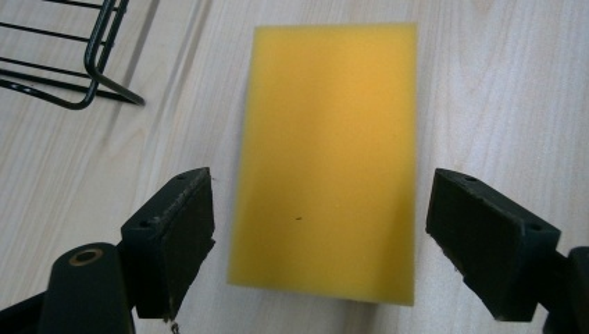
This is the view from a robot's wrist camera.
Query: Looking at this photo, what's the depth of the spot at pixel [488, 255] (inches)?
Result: Approximately 2.9 in.
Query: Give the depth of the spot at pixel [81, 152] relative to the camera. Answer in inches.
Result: Maybe 6.8 in.
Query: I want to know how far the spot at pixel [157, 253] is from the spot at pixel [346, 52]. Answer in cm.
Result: I get 10.2 cm.
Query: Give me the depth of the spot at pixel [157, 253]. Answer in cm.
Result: 6.4 cm, roughly.
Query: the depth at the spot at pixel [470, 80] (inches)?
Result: About 5.9 in from the camera.
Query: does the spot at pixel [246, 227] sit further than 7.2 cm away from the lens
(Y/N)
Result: Y
